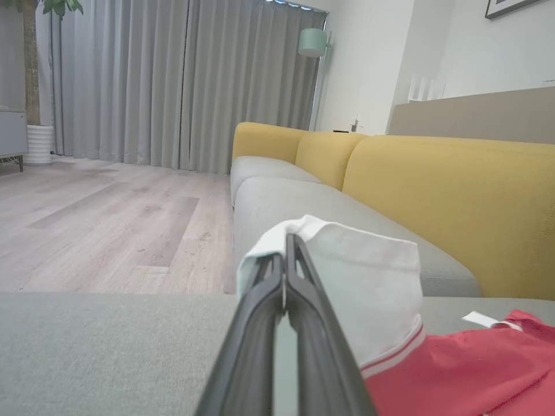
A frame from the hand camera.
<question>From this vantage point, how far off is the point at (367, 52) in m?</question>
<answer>2.19 meters</answer>
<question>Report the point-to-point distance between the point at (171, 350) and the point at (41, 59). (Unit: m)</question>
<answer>3.83 meters</answer>
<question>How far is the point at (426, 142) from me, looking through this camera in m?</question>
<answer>1.06 meters</answer>
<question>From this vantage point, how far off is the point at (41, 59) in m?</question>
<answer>2.84 meters</answer>
